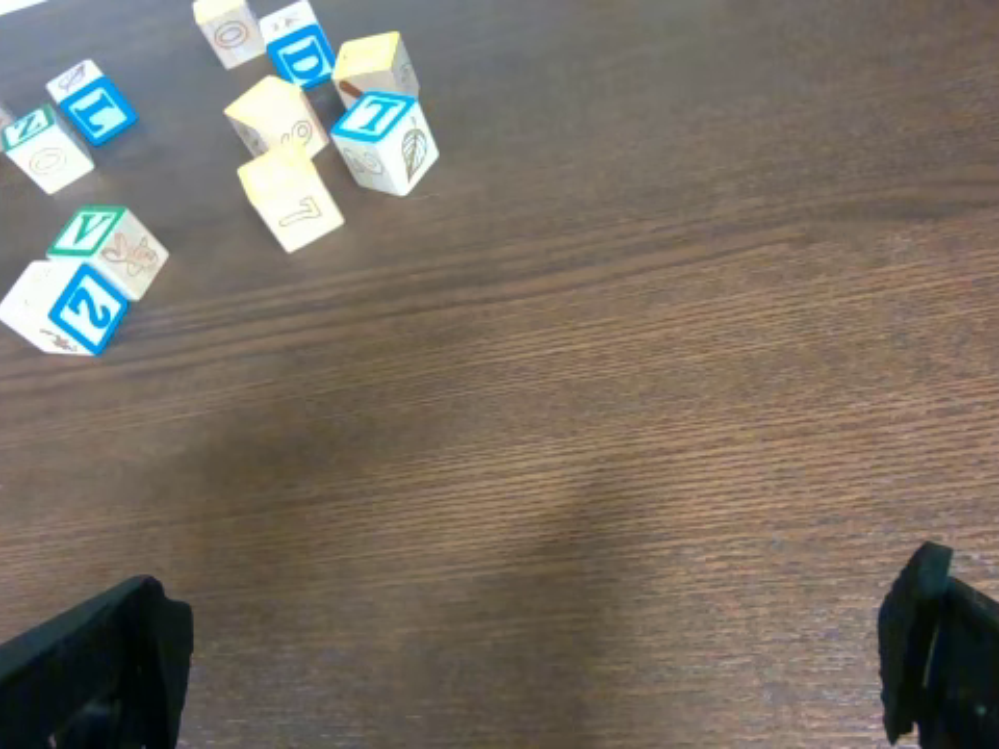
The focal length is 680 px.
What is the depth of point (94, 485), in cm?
25.7
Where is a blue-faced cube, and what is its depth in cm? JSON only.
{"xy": [82, 90], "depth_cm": 37.8}
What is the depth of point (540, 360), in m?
0.238
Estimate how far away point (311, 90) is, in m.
0.374
